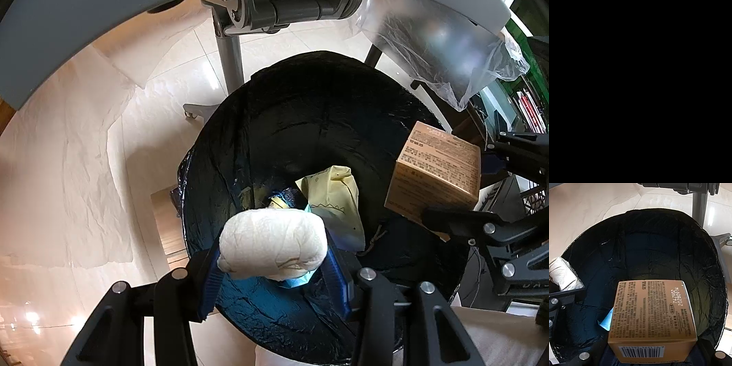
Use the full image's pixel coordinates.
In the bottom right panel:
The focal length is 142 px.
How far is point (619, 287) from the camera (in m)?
0.109
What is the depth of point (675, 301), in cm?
10.0
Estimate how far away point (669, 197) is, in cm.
108.1
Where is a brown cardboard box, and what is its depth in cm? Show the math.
Pixel: (652, 314)
Endpoints: (610, 322), (694, 321)
Size in pixels = sqrt((694 - 610)^2 + (322 - 321)^2) = 84 px
Real size: about 5.4 cm
Depth = focal length * real size / size in pixels = 142 * 5.4 / 84 = 9.1 cm
